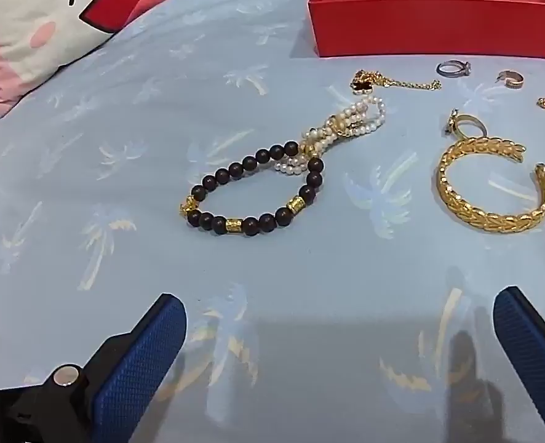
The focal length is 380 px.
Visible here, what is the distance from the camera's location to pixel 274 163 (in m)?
0.205

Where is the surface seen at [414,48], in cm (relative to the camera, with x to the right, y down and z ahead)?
(10.4, -12.9, 24.7)

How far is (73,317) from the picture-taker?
17.0 centimetres

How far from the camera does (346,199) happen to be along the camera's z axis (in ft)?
0.578

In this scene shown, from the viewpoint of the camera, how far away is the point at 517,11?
19.4 cm

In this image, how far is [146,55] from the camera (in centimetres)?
37.4

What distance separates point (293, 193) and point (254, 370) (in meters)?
0.089

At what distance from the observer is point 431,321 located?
0.128 meters

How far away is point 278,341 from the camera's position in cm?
14.0

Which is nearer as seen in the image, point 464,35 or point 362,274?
point 362,274

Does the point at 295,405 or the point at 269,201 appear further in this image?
the point at 269,201

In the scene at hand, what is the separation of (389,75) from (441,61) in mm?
45

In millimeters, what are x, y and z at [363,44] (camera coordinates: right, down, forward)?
(66, -133, 257)

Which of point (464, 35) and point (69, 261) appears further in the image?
point (464, 35)

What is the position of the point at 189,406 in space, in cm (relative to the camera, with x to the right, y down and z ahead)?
(-3.4, 7.1, 13.1)

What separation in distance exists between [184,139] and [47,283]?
0.127 metres

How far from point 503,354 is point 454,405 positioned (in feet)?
0.086

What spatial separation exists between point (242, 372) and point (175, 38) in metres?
0.376

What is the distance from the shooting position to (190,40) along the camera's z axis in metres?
0.371

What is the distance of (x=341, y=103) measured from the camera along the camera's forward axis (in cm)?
22.8

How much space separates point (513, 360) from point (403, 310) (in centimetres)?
5.1

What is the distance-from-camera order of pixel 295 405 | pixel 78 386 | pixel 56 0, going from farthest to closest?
pixel 56 0 > pixel 295 405 > pixel 78 386

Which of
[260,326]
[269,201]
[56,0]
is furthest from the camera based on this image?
[56,0]
